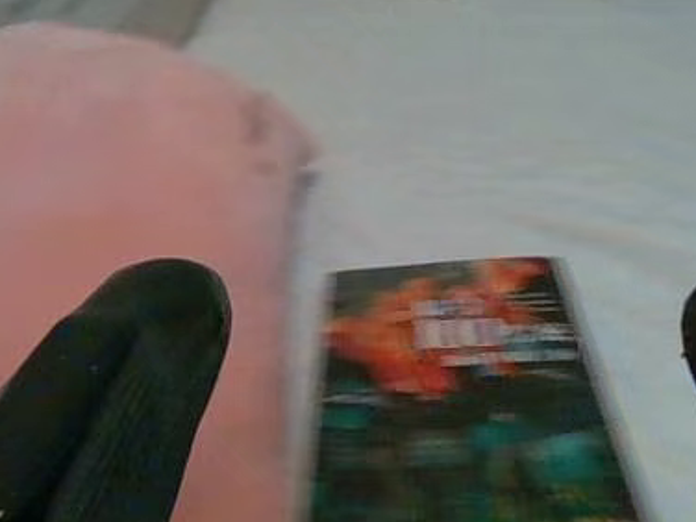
Looking at the plush pink pillow near 26,282 and the surface at 611,239, the camera sits closer to the plush pink pillow near 26,282.
The Euclidean distance from the surface at 243,191 to the plush pink pillow near 26,282 measures 13.7 centimeters.
The surface at 243,191 appears at a camera distance of 40.7 centimeters.
Along the camera's viewing axis, the surface at 263,513 is 29.7 centimeters out.
From the viewpoint of this photo, the surface at 419,387 is 39.2 centimeters away.
Depth-wise, of the surface at 304,478 and the surface at 174,369, the nearer is the surface at 174,369.
From the lens, the surface at 609,500 is about 32.5 centimeters away.
